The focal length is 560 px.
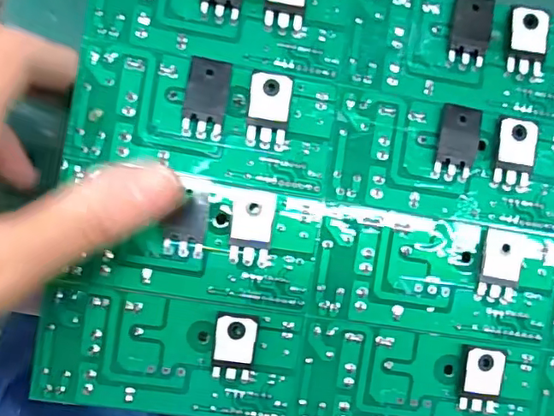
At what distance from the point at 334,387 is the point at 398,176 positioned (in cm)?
8.4

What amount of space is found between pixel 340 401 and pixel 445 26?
5.97 inches

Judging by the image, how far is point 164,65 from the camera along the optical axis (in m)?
0.216

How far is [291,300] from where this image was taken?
0.206 metres

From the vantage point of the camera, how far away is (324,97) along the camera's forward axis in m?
0.217

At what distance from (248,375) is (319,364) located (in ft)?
0.089

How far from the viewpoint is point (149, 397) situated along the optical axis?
202 millimetres

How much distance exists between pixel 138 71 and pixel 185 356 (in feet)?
0.349

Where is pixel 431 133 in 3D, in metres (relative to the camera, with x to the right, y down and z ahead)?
(0.060, -0.028, 0.216)

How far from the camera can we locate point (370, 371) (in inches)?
8.11

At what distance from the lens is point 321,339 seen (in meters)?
0.206

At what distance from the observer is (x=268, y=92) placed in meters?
0.210

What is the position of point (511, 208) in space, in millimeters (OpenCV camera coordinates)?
(92, 1, 214)

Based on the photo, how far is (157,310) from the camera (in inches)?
8.05

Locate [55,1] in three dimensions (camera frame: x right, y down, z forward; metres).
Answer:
(-0.091, -0.084, 0.247)

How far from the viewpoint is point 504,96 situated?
221 mm

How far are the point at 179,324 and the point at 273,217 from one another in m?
0.053
